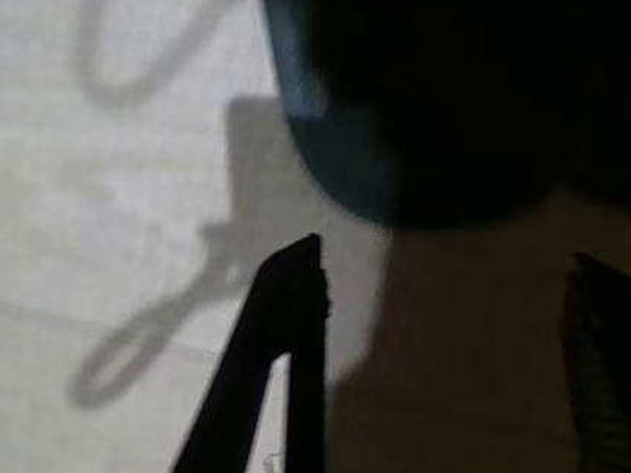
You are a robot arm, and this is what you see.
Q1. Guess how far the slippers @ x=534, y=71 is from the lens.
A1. 22.5 cm

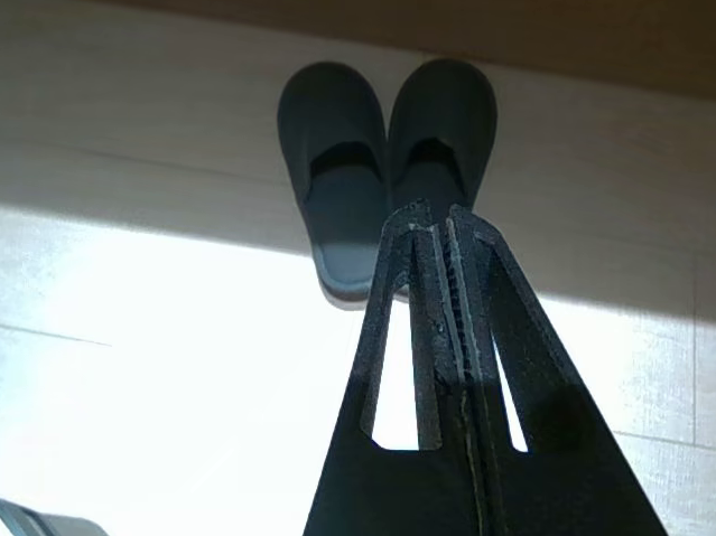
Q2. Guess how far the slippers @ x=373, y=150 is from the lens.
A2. 70.6 cm

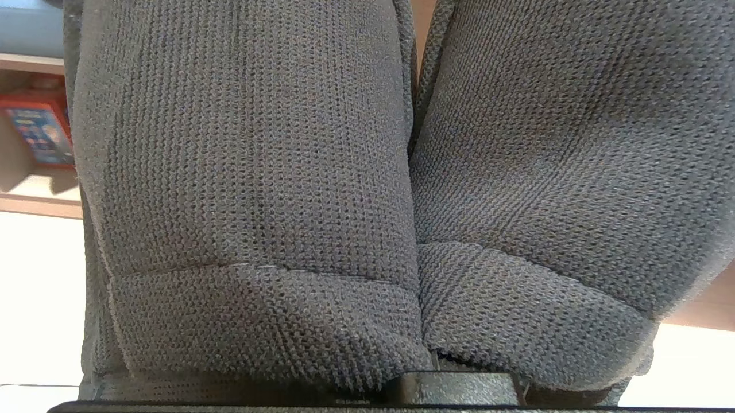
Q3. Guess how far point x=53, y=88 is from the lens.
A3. 86.1 cm

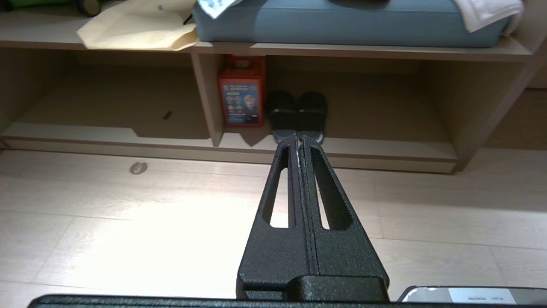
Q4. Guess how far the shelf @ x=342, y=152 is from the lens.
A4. 92.1 cm

